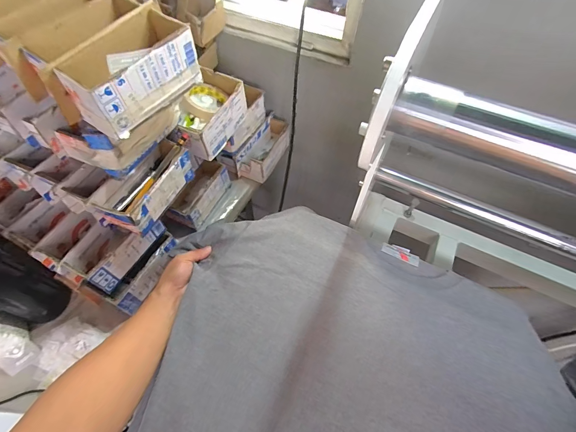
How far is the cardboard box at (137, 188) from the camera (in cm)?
50.1
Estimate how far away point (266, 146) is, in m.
0.73
